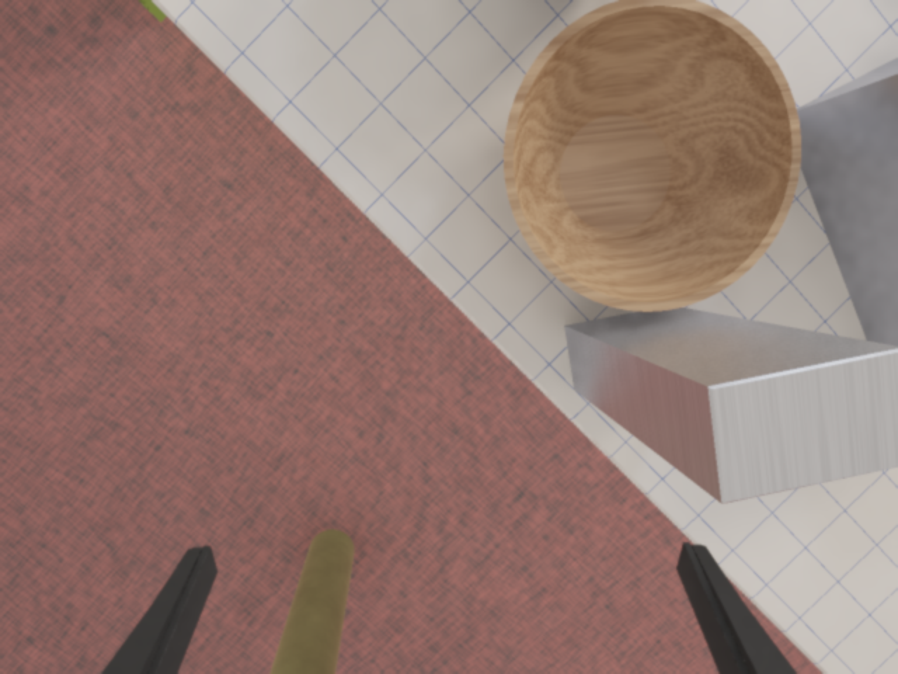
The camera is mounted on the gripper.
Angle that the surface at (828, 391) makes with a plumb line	90 degrees
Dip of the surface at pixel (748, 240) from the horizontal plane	72 degrees
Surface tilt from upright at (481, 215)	90 degrees
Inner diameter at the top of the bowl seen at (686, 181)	13.2 centimeters
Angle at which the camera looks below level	81 degrees
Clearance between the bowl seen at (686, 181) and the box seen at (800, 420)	0.7 centimeters
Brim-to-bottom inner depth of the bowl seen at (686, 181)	5.2 centimeters
